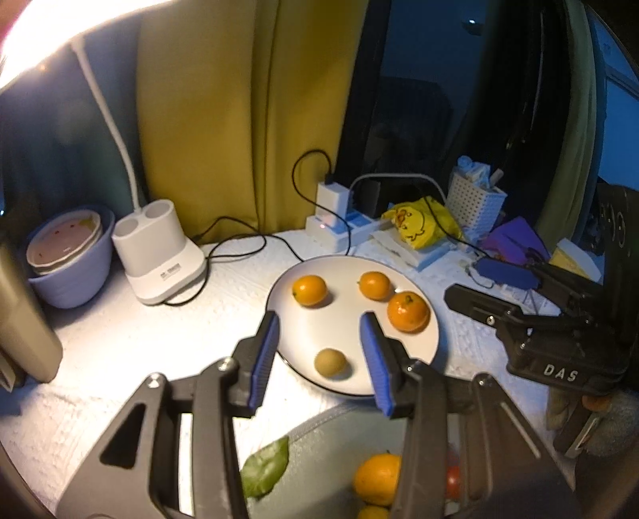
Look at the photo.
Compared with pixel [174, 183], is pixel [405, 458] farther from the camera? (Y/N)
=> N.
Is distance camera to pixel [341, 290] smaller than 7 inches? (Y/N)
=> N.
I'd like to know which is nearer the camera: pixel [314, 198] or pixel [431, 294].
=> Pixel [431, 294].
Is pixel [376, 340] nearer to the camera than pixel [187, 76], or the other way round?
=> Pixel [376, 340].
